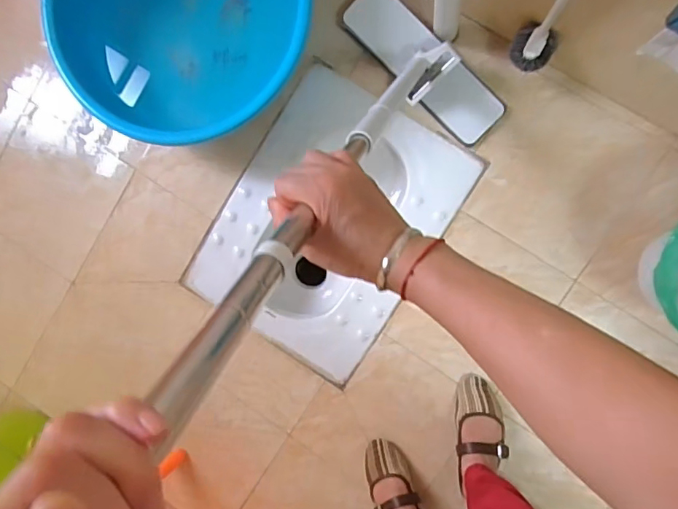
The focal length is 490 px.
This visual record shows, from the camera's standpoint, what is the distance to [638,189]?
0.94 metres

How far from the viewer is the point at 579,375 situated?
249mm

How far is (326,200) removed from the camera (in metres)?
0.35

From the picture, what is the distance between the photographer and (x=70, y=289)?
113.7cm

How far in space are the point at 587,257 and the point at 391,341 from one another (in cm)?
41.7

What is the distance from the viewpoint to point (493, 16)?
0.86 metres

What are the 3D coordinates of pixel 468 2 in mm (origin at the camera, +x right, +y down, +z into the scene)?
(225, -437, 853)

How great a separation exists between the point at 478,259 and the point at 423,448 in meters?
0.41

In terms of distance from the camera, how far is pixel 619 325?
0.92 m

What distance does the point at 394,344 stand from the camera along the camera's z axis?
103.2 cm

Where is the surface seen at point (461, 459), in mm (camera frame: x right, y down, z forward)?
(241, 400, 963)

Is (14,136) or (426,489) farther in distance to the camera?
(14,136)

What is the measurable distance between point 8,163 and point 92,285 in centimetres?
35.2

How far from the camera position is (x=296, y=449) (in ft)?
3.52

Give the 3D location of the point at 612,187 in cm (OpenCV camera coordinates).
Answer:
(52.0, -12.8, 93.7)

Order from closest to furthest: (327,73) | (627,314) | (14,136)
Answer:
(627,314) < (327,73) < (14,136)

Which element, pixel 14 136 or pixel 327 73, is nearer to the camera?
pixel 327 73

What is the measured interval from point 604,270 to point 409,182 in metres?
0.41

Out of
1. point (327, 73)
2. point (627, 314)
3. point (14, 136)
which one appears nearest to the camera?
point (627, 314)

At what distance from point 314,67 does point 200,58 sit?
23.7 cm

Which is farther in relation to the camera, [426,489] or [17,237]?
[17,237]

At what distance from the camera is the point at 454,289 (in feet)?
1.01

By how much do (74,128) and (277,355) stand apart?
0.69 meters
